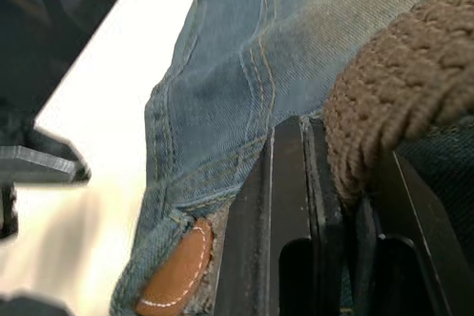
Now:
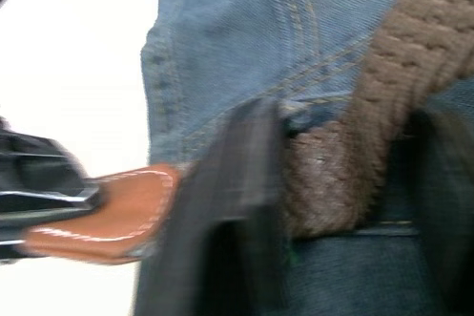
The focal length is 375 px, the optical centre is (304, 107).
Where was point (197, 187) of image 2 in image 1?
on the gripper
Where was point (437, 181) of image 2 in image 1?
on the gripper
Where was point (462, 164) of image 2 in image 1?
on the gripper
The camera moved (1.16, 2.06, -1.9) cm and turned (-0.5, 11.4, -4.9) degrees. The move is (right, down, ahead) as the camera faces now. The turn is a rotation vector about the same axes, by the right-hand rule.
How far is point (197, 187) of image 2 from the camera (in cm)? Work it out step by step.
In image 1: it moves with the camera, so can't triangulate
Depth ~ 6.2 cm
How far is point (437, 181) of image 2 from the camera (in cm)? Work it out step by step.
In image 1: it moves with the camera, so can't triangulate
Depth ~ 6.8 cm
